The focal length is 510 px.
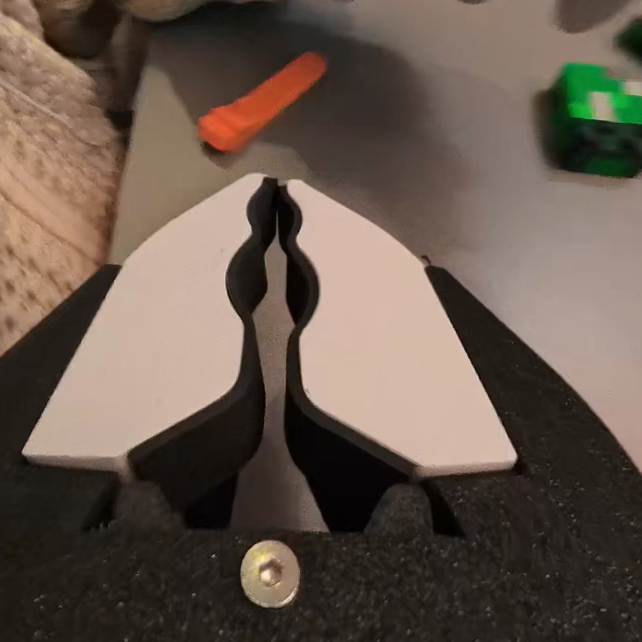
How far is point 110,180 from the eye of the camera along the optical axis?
205 millimetres

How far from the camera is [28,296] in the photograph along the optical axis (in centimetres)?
16.6

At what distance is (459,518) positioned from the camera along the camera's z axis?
0.07m

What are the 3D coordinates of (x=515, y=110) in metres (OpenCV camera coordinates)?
(0.090, -0.101, 0.231)

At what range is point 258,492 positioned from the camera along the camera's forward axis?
0.17m

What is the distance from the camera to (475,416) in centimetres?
7.5

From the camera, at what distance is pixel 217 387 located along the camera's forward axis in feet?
0.24

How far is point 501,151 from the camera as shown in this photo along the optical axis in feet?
0.73

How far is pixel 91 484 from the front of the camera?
0.06 meters

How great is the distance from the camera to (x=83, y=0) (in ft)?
0.67
